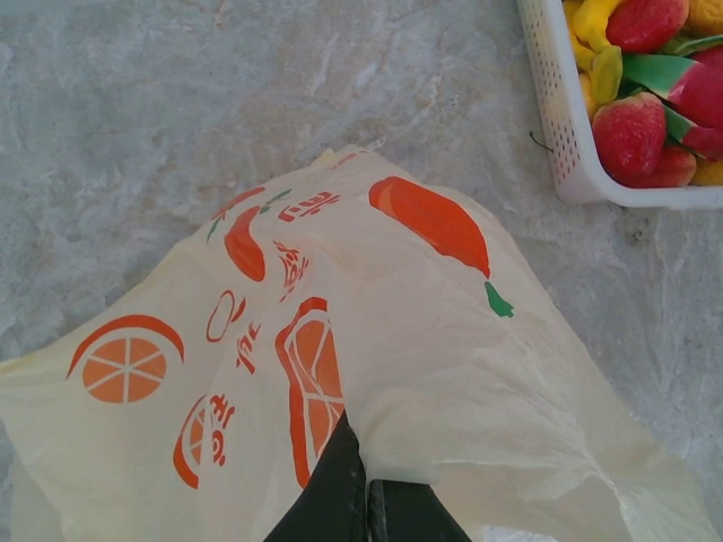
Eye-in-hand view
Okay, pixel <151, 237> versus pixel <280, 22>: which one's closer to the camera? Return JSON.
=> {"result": "pixel <151, 237>"}
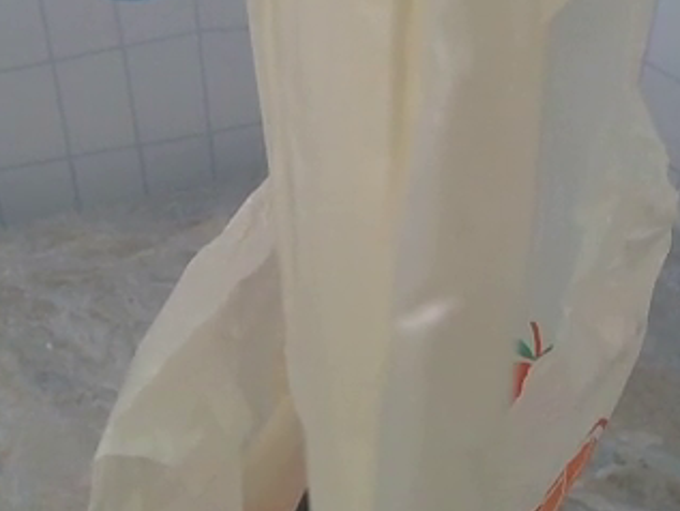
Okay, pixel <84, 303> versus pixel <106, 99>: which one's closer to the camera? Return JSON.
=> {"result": "pixel <84, 303>"}
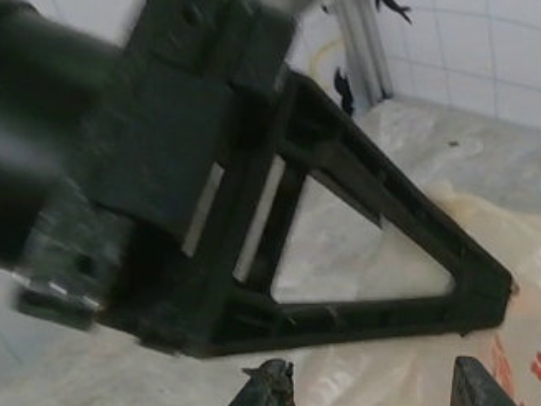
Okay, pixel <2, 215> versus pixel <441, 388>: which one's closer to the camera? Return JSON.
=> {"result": "pixel <2, 215>"}
